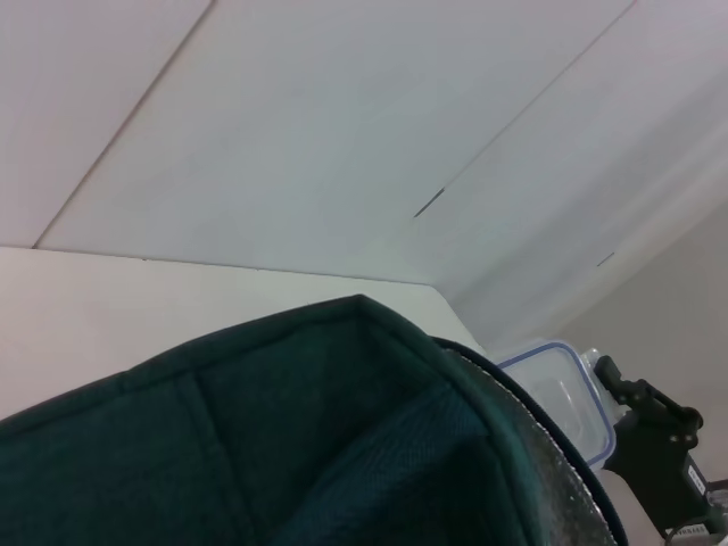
Looking at this photo, what's the depth of pixel <490, 297> (inches)?
45.7
In this photo, does pixel <510, 298> lie less than 100 inches from the point the shot was taken from? Answer yes or no.
Yes.
From pixel <581, 214>, how far is pixel <514, 51> (inches)?
20.5
i need the depth for pixel <581, 214>
I need it in inches.
41.3
Which one is less deep in the scene, pixel <197, 26> or pixel <514, 51>?
pixel <197, 26>
